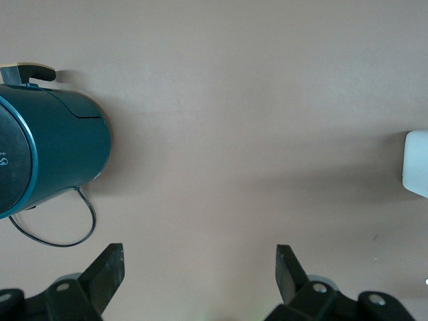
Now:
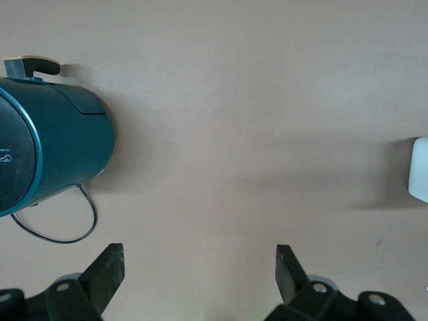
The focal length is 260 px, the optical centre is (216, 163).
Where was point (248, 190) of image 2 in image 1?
[244, 188]
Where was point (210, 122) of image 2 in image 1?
[204, 123]
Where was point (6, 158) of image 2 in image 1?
[2, 161]
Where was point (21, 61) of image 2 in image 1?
[17, 68]
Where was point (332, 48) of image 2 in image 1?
[321, 46]
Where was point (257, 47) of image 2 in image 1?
[248, 47]
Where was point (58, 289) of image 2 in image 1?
on the gripper
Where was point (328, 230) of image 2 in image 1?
[324, 226]
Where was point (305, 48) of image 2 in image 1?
[295, 47]
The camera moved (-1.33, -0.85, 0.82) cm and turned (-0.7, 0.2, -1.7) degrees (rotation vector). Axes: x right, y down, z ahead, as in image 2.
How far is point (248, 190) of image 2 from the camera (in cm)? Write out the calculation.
Match in image 1: (244, 188)
Lens distortion: small
Without the rotation = (244, 188) rotated by (0.7, -0.2, 1.7) degrees = (242, 186)
Parallax in x = 242 - 248 = -6 px, too small to triangulate
Depth by eye ≈ 62.7 cm
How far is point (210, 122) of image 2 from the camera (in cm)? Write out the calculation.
Match in image 1: (204, 123)
Lens distortion: small
Without the rotation = (204, 123) rotated by (0.7, -0.2, 1.7) degrees = (204, 119)
Parallax in x = 204 - 210 = -6 px, too small to triangulate
Depth by eye ≈ 60.1 cm
